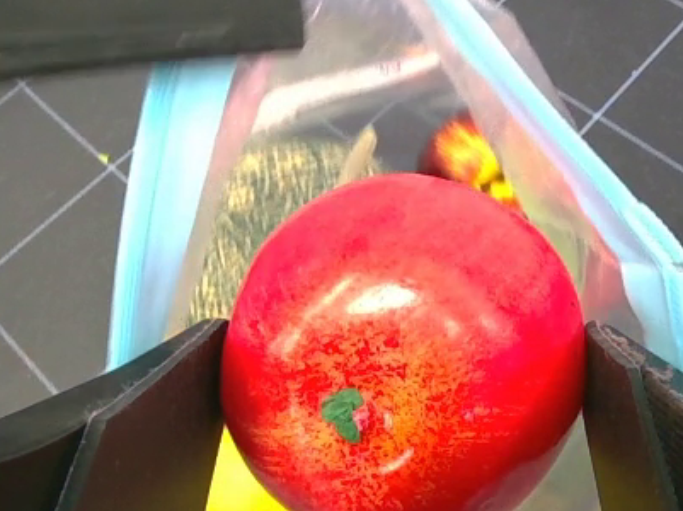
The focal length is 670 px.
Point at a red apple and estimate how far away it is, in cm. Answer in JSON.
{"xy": [404, 367], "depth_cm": 11.0}
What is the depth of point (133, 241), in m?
0.113
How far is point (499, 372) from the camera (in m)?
0.113
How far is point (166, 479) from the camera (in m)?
0.109
